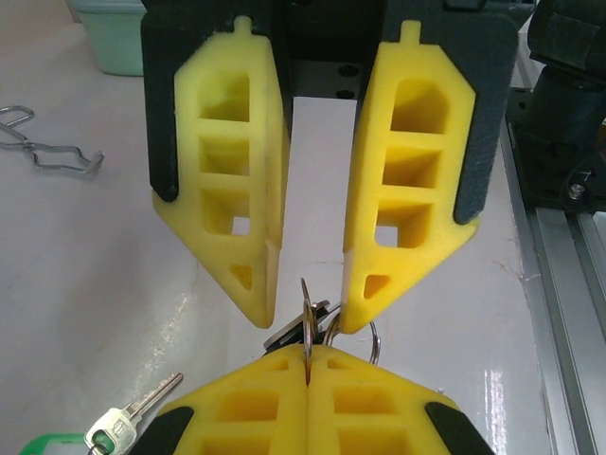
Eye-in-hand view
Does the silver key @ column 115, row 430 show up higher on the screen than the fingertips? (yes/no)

No.

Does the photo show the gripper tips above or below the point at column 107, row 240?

In the photo, the gripper tips are below the point at column 107, row 240.

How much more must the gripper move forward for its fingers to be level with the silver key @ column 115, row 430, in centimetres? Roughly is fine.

Around 6 centimetres to go.

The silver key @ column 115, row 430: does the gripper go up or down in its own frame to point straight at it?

Move the gripper down.

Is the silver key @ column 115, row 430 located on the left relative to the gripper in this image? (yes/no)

Yes.

